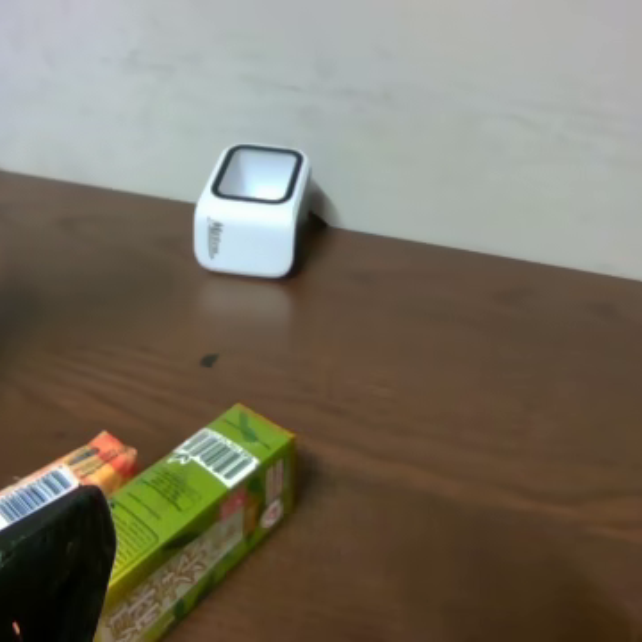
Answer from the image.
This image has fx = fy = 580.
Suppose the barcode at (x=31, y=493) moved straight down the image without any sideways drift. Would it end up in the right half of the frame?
no
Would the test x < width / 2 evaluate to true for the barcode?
yes
